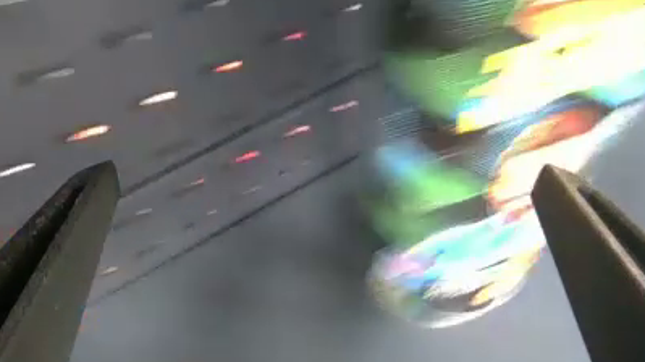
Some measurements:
Operator: Let me know the depth of point (610, 269). Use m.
Robot: 0.098 metres
Operator: What's the camera depth reading for point (230, 293), in m?
Robot: 0.222 metres
Operator: Along the viewing direction, how far away is point (513, 325), in m?
Robot: 0.219 metres
Operator: Does the camera see point (212, 113) from a shorter distance than point (0, 186)?
Robot: no
